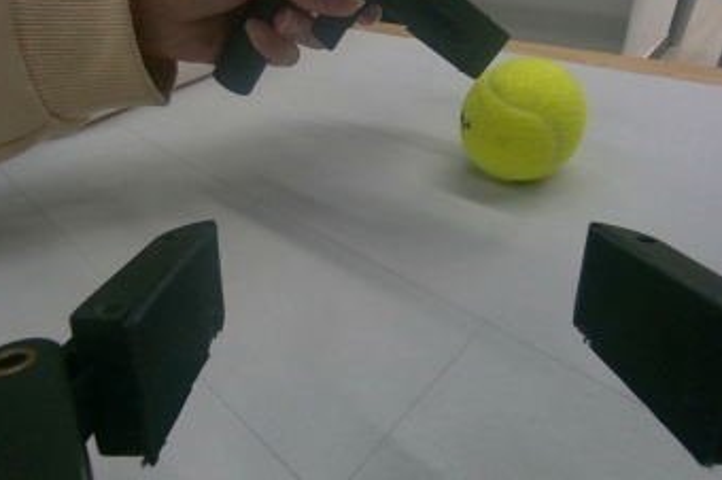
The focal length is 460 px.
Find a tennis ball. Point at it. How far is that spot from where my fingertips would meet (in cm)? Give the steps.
Where the fingertips would meet: at (392, 260), depth ≈ 11.2 cm
Tennis ball: at (523, 113), depth ≈ 22.7 cm
Ahead = object depth - fingertip depth = 22.7 - 11.2 = 11.5 cm
Right of the fingertips ≈ 7.4 cm
Down from the fingertips ≈ -6.4 cm
Straight-line distance = sqrt(ahead^2 + right^2 + down^2) = sqrt(11.5^2 + 7.4^2 + (-6.4)^2) = 15.1 cm
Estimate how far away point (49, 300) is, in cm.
22.5
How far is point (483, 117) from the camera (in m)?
0.24
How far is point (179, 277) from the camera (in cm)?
8.0
